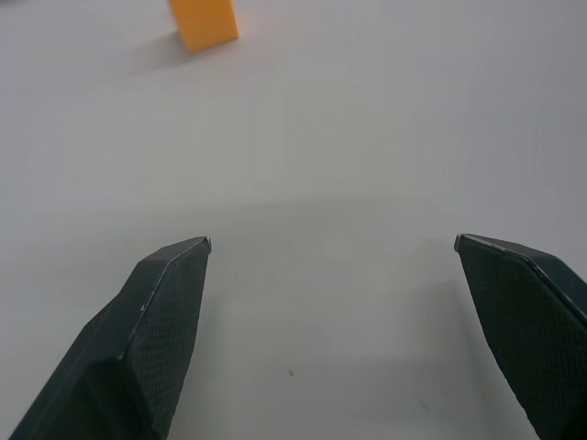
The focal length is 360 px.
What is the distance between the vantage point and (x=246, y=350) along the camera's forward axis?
9.4cm

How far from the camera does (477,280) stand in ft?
0.29

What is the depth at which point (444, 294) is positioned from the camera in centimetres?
9.9

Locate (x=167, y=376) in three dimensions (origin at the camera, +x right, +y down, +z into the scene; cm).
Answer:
(-2.4, 3.0, 6.8)

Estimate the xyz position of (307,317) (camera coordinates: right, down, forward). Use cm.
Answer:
(0.4, 2.7, 10.1)

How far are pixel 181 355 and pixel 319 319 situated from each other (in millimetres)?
40

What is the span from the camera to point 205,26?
0.19 meters

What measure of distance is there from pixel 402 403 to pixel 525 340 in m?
0.03

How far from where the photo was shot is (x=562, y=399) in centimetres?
6.2

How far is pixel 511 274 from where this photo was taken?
0.07m

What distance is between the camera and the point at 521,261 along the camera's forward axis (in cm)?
7.3

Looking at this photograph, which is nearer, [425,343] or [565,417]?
[565,417]

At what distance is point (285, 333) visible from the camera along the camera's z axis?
9.8 centimetres

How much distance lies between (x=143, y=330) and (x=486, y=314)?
0.241 feet

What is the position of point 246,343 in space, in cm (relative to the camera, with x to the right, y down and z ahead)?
(-1.2, 3.2, 9.5)

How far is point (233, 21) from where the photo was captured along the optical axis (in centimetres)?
19.2

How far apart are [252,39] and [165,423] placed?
0.599 feet

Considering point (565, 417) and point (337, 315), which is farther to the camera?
point (337, 315)

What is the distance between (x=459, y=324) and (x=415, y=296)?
0.01m

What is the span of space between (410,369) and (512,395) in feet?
0.08
